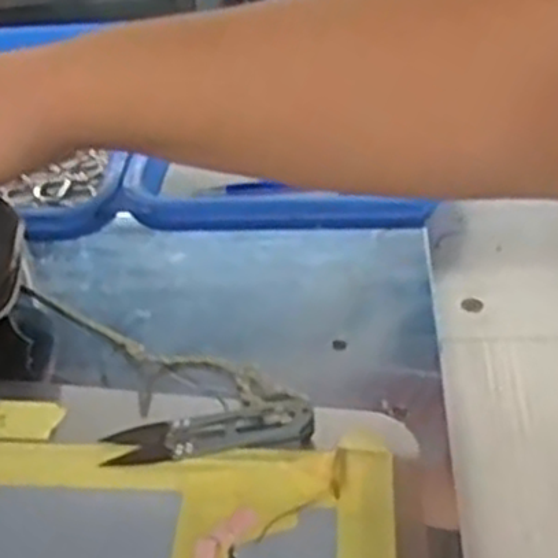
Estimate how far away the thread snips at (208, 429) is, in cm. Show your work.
Endpoints: (101, 441), (315, 419)
Actual span ≈ 10.5 cm
Apparent span = √((315 - 101)² + (441 - 419)²) = 215 px
Focal length ≈ 900 px
Distance = focal length × actual span / apparent span = 900 × 10.5 / 215 = 44.0 cm
